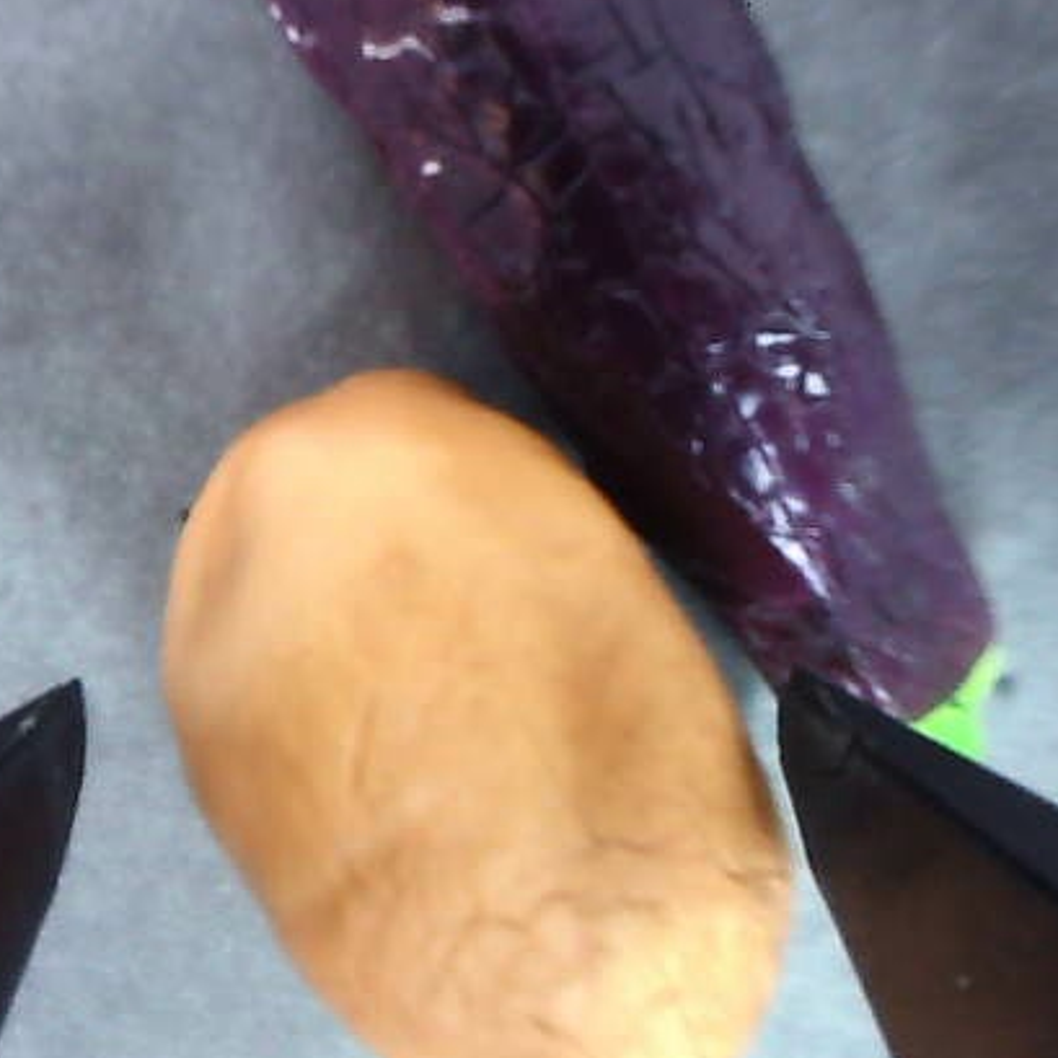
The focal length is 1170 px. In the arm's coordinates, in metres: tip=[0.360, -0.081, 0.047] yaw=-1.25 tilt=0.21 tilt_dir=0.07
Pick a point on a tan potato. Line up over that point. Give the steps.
Tan potato: at (472, 761)
Going straight down, the gripper lands at: (435, 715)
Offset right in the picture ≈ 0.003 m
Offset up in the picture ≈ 0.002 m
Picture right, in the arm's axes = (cos(yaw), sin(yaw)) = (cos(-1.25), sin(-1.25)) = (0.315, -0.949)
Picture up, in the arm's axes = (-sin(yaw), cos(yaw)) = (0.949, 0.315)
Move = offset right × picture right + offset up × picture up = 0.003 × (0.315, -0.949) + 0.002 × (0.949, 0.315) = (0.003, -0.002) m
Target = tip + move = (0.360, -0.081) + (0.003, -0.002) = (0.363, -0.083) m
Length of the move = √(0.003² + (-0.002)²) = 0.004 m
Lined up before moving (within 0.02 m)? 0.004 < 0.02, so yes
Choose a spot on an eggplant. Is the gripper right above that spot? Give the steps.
Eggplant: at (529, 21)
Going straight down, the gripper lands at: (435, 715)
Offset right in the picture ≈ 0.011 m
Offset up in the picture ≈ 0.077 m
Picture right, in the arm's axes = (cos(yaw), sin(yaw)) = (cos(-1.25), sin(-1.25)) = (0.315, -0.949)
Picture up, in the arm's axes = (-sin(yaw), cos(yaw)) = (0.949, 0.315)
Move = offset right × picture right + offset up × picture up = 0.011 × (0.315, -0.949) + 0.077 × (0.949, 0.315) = (0.077, 0.014) m
Target = tip + move = (0.360, -0.081) + (0.077, 0.014) = (0.437, -0.067) m
Length of the move = √(0.077² + 0.014²) = 0.078 m
Lined up (within 0.02 m)? 0.078 ≥ 0.02, so no
